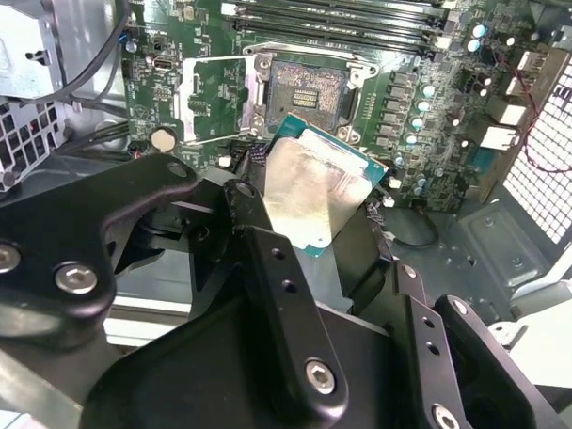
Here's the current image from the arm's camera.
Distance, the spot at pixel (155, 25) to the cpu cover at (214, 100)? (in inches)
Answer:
2.6 in.
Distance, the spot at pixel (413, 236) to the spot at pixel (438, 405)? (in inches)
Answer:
10.5 in.
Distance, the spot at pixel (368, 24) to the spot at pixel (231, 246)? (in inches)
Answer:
9.2 in.
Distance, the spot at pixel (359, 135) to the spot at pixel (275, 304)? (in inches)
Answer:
10.4 in.
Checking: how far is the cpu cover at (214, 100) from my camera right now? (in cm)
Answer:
29.8 cm.
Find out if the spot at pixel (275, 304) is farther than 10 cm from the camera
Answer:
No.
